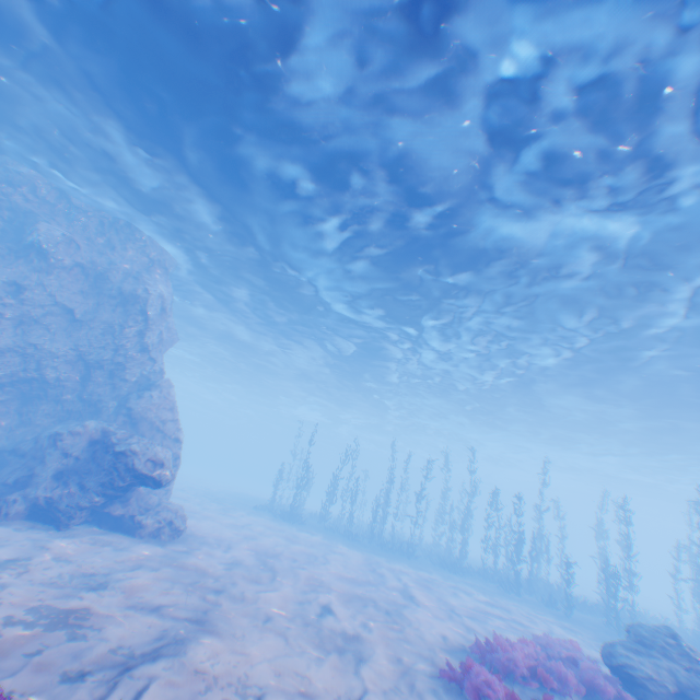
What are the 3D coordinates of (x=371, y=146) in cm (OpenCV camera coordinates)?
(65, -619, 1062)

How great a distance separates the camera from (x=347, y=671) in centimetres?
673

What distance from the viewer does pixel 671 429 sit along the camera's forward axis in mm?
25391

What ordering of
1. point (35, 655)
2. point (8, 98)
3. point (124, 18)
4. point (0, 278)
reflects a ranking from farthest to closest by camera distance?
point (0, 278) → point (8, 98) → point (124, 18) → point (35, 655)

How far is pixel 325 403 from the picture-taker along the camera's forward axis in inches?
1811

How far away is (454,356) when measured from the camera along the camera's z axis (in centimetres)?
2292

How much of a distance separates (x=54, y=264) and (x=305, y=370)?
71.5 ft

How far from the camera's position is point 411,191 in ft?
38.7

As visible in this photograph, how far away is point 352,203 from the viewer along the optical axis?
1295 centimetres

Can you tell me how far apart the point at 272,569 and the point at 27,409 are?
11.7 metres

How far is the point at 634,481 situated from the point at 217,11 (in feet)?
192

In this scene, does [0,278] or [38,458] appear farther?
[0,278]

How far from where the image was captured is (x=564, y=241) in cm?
1213

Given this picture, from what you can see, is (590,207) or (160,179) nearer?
(590,207)

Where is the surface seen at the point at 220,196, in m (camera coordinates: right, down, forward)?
(-5.30, -6.29, 14.32)

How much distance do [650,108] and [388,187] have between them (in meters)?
6.77

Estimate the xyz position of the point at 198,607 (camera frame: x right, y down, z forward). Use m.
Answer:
(-3.36, 5.71, 7.75)

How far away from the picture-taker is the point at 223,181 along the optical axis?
13.5 metres

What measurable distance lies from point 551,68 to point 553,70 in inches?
3.0

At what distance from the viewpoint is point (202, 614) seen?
24.6 ft

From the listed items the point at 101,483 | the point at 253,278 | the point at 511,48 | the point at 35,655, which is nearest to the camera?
the point at 35,655

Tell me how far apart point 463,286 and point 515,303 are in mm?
2617

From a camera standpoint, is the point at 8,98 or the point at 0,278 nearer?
the point at 8,98
